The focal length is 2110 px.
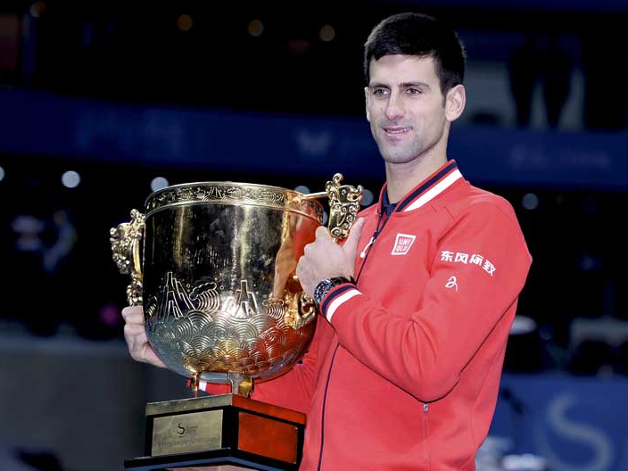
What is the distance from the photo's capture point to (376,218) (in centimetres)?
554

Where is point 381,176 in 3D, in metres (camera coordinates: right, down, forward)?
(0.61, -0.54, 19.03)

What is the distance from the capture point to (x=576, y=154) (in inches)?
781

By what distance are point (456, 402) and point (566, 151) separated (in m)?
15.3

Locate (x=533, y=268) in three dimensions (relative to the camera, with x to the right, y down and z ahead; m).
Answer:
(2.01, 0.30, 19.34)

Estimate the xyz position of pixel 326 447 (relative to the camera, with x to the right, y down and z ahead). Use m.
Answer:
(0.03, 0.48, 4.82)

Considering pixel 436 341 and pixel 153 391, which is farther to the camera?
pixel 153 391

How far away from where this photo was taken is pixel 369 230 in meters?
5.57

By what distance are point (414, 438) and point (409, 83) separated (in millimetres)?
944

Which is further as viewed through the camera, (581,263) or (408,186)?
(581,263)

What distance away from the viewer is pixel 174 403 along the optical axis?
5.07 m

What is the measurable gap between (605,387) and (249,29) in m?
7.27

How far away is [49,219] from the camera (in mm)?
17943

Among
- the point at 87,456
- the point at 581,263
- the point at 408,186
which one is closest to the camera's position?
the point at 408,186

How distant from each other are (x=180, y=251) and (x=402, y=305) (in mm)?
606

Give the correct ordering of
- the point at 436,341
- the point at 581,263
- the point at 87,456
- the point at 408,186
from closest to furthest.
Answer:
the point at 436,341 → the point at 408,186 → the point at 87,456 → the point at 581,263

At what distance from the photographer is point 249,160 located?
764 inches

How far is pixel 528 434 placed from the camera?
47.9ft

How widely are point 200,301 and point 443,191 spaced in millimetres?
671

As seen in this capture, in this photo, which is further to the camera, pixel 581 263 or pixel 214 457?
pixel 581 263

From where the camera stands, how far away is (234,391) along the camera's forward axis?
5.30 meters

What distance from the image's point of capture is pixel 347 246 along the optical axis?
505 centimetres

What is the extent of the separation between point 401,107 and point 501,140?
14.8 meters
